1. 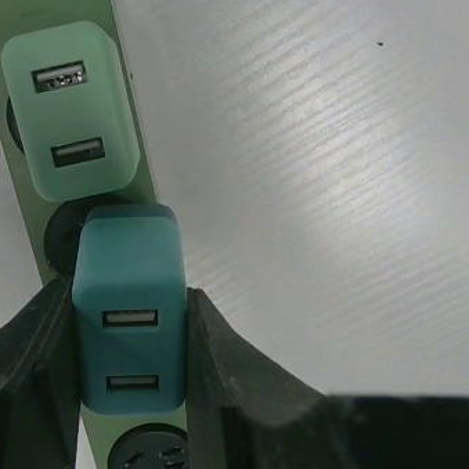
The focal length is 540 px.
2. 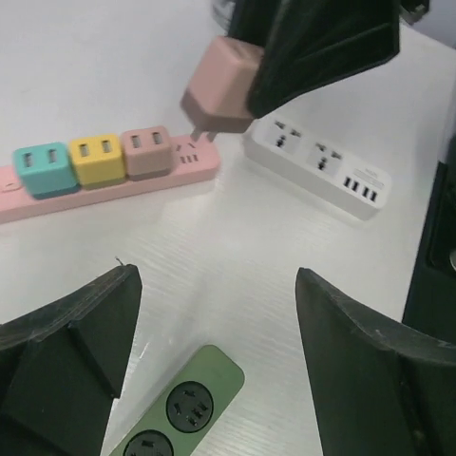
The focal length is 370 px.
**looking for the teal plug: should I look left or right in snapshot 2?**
Left

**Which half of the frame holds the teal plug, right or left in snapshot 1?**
Left

